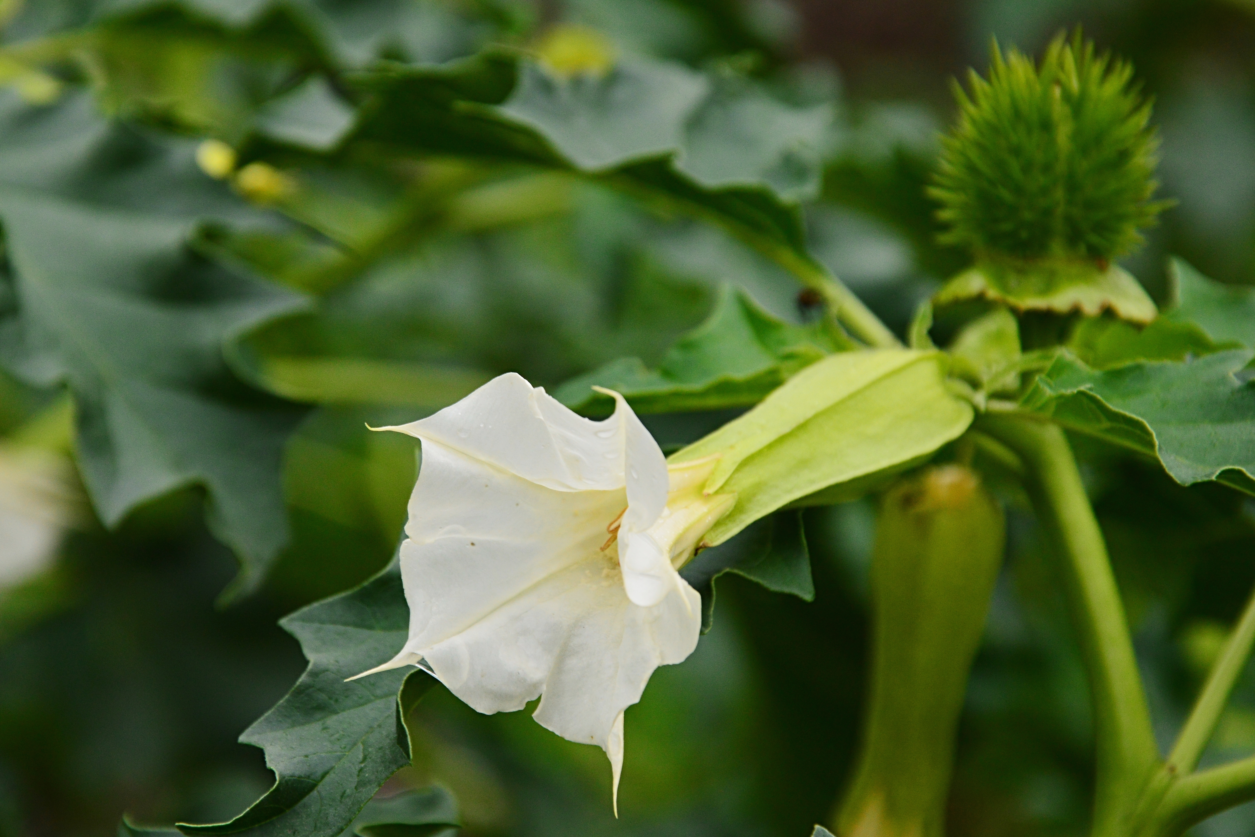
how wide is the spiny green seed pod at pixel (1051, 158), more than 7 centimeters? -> No
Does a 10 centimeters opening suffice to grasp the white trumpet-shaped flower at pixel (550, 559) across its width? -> Yes
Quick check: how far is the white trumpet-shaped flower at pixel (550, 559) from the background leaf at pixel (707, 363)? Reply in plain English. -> About 6.7 centimeters apart.
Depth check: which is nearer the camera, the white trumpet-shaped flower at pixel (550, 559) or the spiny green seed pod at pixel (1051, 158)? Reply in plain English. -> The white trumpet-shaped flower is closer.
